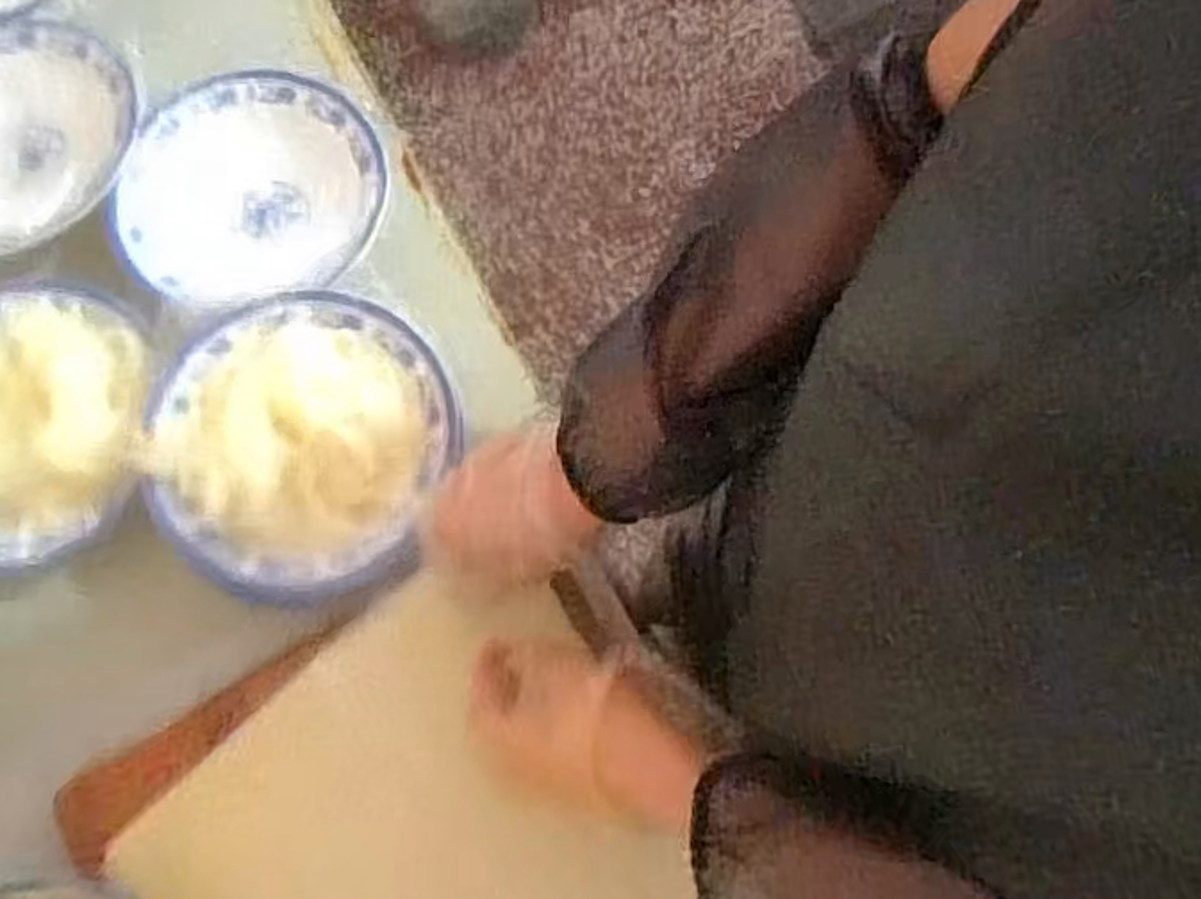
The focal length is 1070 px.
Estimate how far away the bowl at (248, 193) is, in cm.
69.0
